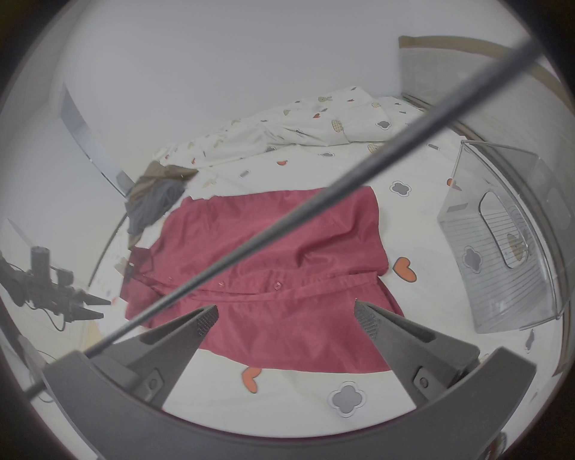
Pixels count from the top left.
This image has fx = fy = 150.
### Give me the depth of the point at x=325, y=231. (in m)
0.227 meters.

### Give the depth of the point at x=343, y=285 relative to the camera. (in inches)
7.2 inches.

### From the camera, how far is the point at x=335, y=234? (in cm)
22.2 centimeters from the camera.

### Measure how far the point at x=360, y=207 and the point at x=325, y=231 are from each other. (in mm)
Close to 65 millimeters.

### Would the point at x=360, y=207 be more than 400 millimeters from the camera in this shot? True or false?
false

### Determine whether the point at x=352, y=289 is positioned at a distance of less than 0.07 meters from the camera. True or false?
false

